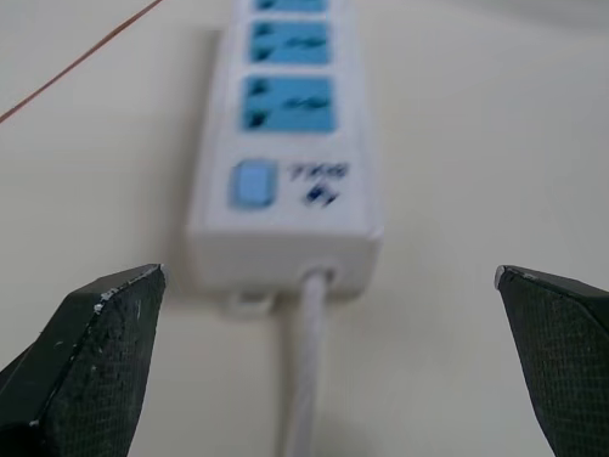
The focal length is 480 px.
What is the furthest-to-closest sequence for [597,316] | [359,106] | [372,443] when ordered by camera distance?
[359,106] > [372,443] > [597,316]

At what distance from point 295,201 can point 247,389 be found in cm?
5.4

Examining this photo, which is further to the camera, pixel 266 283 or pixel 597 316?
pixel 266 283

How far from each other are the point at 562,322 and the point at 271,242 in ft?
0.244

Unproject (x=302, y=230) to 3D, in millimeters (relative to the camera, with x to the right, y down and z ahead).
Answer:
(-1, 1, 130)

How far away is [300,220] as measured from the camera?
0.432 feet

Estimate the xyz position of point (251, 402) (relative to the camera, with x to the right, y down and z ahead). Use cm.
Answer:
(-1.4, 4.7, 12.7)

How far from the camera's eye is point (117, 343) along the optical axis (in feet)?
0.239

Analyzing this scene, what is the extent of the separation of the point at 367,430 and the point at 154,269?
0.226ft

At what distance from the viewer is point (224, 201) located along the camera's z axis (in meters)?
0.135

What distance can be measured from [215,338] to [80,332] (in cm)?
7.8

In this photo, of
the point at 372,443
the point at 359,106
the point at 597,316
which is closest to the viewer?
the point at 597,316

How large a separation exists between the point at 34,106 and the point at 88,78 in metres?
0.029

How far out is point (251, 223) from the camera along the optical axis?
0.426 feet

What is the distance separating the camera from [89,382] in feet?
0.209

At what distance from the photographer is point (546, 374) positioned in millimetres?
85

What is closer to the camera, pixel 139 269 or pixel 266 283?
pixel 139 269

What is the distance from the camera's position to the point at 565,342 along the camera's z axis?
0.079m

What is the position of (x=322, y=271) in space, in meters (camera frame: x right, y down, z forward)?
(0.005, 0.013, 0.141)

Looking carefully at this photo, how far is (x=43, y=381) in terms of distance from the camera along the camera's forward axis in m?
0.058

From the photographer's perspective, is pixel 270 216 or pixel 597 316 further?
pixel 270 216

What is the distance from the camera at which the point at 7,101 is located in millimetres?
218

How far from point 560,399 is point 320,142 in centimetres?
9.9
